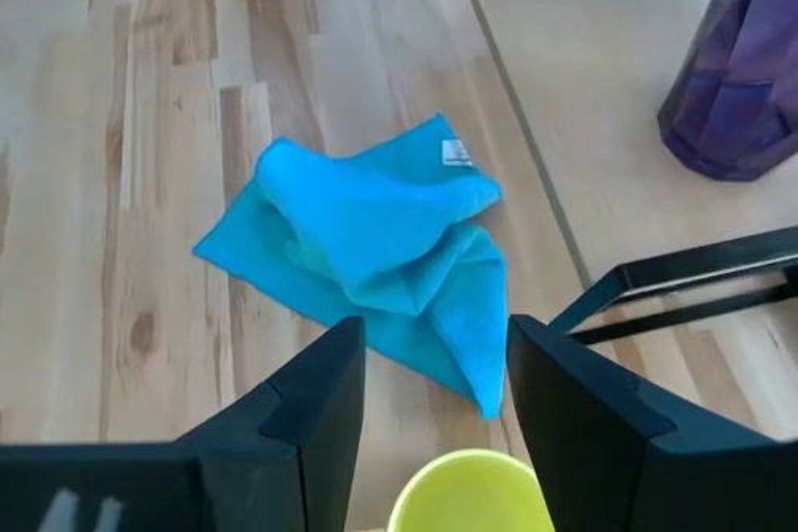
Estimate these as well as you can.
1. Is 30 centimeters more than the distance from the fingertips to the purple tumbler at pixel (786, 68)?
Yep
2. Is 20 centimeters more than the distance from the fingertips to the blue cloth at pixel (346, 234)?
Nope
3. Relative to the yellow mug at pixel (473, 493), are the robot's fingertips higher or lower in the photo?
Higher
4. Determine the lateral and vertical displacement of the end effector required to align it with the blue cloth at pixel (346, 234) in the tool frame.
4.2 centimeters left, 5.6 centimeters down
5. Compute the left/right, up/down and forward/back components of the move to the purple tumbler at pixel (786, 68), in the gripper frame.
13.4 centimeters right, 5.2 centimeters up, 10.4 centimeters forward
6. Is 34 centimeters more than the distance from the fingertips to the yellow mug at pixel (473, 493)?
Yep
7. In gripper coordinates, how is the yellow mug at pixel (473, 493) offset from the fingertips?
3.1 centimeters right, 16.0 centimeters down, 11.1 centimeters forward
